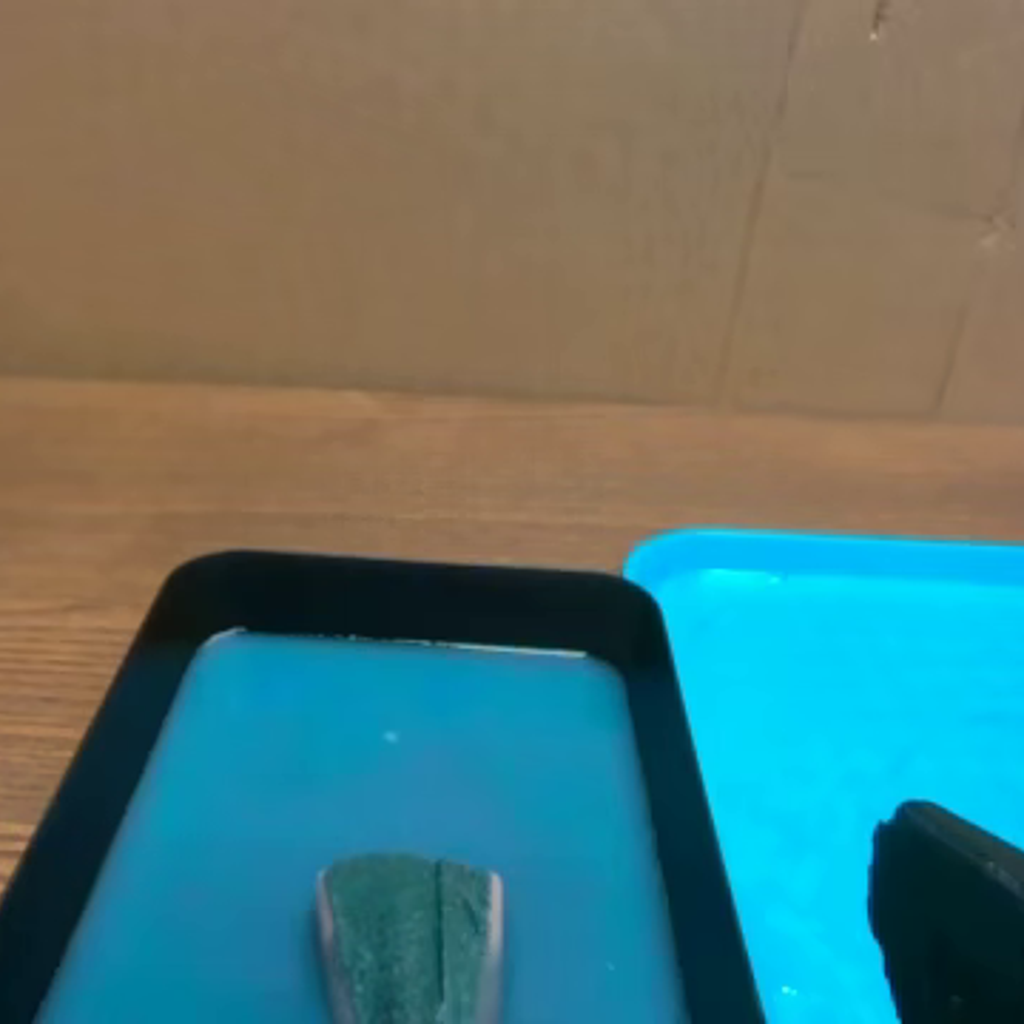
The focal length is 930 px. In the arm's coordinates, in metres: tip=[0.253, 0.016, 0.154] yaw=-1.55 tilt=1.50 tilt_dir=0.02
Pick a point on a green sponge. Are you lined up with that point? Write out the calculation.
Green sponge: at (408, 908)
Going straight down, the gripper lands: below the image
Error right in the image ≈ 0.001 m
Error up in the image ≈ 0.095 m
Image right, in the arm's axes = (cos(yaw), sin(yaw)) = (cos(-1.55), sin(-1.55)) = (0.021, -1.000)
Image up, in the arm's axes = (-sin(yaw), cos(yaw)) = (1.000, 0.021)
Move = error right * image right + error up * image up = 0.001 * (0.021, -1.000) + 0.095 * (1.000, 0.021) = (0.095, 0.001) m
Target = tip + move = (0.253, 0.016) + (0.095, 0.001) = (0.348, 0.017) m
Length of the move = sqrt(0.095^2 + 0.001^2) = 0.095 m
Lined up (within 0.02 m)? 0.095 >= 0.02, so no
